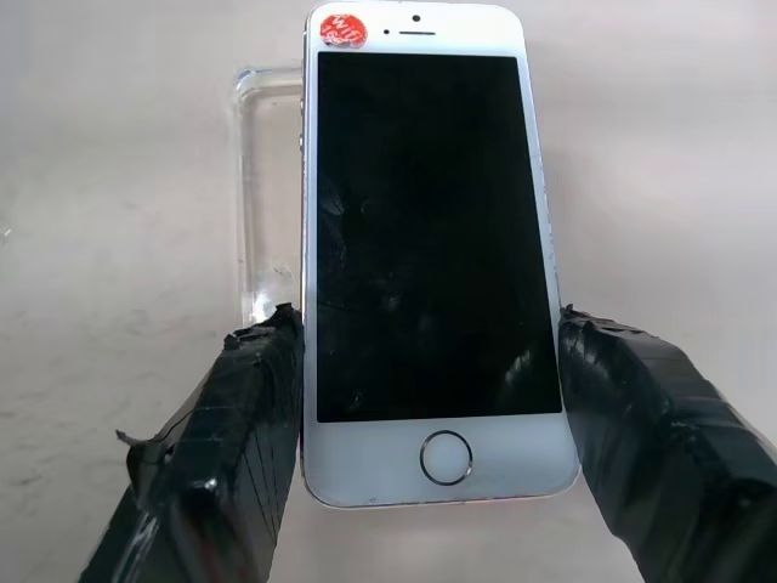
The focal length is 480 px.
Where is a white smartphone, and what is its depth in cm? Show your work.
Location: (418, 256)
Endpoints: (303, 256), (551, 242)
Apparent span = sqrt((551 - 303)^2 + (256 - 242)^2) = 248 px
Real span ≈ 5.5 cm
Depth = focal length * real span / apparent span = 480 * 5.5 / 248 = 10.6 cm
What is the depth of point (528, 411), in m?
0.095
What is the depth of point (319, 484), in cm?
9.1
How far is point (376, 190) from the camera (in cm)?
10.6
